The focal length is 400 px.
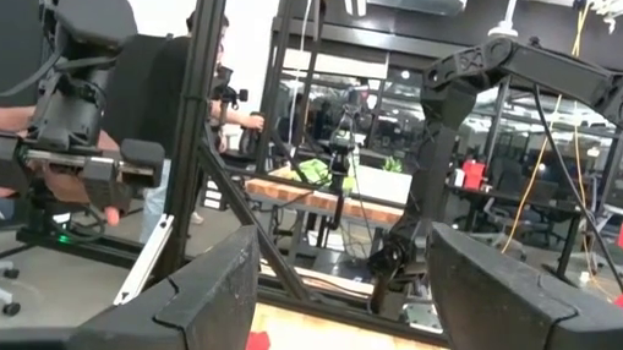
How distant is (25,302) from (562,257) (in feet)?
14.553

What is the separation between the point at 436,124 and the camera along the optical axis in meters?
0.564

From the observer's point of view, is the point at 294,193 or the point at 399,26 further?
the point at 399,26

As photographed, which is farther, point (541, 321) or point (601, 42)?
point (601, 42)

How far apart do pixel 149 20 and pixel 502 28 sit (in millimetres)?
3256

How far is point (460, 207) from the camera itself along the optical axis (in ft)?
13.448

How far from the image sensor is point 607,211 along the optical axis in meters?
4.079

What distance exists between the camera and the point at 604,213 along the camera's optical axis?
4091 millimetres

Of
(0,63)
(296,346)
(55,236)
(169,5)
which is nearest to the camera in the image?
(296,346)

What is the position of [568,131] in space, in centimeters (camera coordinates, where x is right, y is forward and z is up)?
(267.6, 412.3, 45.3)

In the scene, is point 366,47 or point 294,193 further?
point 366,47

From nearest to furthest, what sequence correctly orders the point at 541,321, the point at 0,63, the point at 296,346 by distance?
the point at 541,321 < the point at 296,346 < the point at 0,63

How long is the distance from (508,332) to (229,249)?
2.27 inches

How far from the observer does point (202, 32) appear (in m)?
0.587

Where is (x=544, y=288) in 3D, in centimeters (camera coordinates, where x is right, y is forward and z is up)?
(4.1, 6.9, -2.0)

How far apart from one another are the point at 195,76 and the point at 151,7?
11.095 feet

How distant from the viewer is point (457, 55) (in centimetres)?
53.3

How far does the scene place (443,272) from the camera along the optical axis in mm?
92

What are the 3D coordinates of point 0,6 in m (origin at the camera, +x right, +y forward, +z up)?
(-1.838, 2.339, 0.995)

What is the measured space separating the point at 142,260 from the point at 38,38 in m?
2.748

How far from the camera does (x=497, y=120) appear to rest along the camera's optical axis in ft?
13.429

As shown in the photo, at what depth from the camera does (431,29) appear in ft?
12.790

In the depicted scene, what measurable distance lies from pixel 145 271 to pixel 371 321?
345 millimetres
